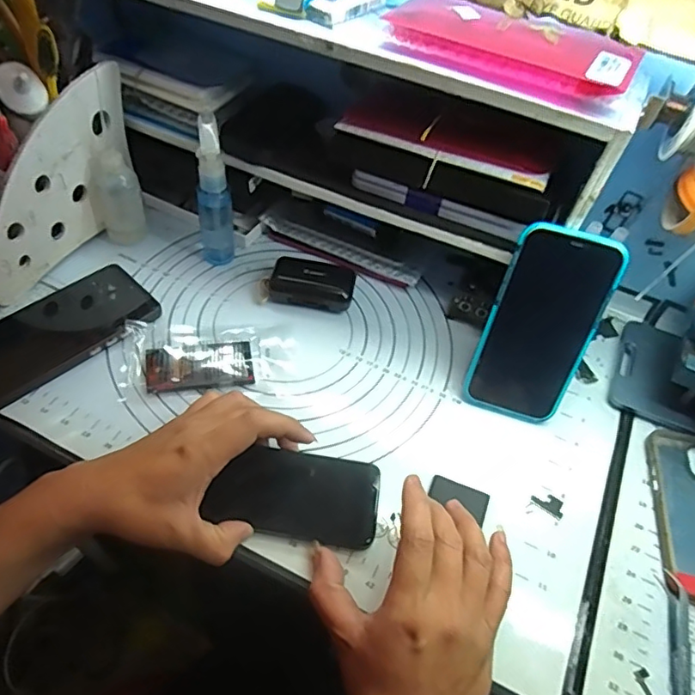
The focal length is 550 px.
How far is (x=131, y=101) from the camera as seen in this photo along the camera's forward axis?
0.519m

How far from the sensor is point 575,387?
493 millimetres

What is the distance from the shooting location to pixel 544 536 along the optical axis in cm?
40.1

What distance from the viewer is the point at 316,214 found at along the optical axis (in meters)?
0.577

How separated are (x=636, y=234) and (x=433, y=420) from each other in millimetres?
243

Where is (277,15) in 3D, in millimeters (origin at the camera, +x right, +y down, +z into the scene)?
(-52, -238, 419)

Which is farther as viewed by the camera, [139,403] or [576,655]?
[139,403]

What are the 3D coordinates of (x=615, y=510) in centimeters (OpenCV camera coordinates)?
(20.1, 12.5, 42.0)

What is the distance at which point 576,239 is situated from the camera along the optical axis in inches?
16.20

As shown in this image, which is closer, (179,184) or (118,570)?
(179,184)

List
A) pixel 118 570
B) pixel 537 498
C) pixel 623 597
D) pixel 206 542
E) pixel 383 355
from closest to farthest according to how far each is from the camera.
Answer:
1. pixel 206 542
2. pixel 623 597
3. pixel 537 498
4. pixel 383 355
5. pixel 118 570

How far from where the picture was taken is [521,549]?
0.393 m

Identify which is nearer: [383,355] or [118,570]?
[383,355]

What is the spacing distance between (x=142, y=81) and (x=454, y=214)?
305 mm

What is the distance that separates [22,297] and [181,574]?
597 millimetres

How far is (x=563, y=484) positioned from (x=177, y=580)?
71.0cm

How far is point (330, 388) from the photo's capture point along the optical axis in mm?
466

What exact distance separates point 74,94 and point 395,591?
0.441m

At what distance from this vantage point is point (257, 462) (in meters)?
0.433

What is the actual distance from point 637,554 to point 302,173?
39.8 cm

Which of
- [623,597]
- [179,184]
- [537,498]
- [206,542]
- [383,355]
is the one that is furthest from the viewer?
[179,184]

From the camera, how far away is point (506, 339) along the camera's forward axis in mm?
451

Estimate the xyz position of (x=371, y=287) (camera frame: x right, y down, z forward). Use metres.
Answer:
(0.022, -0.055, 0.542)
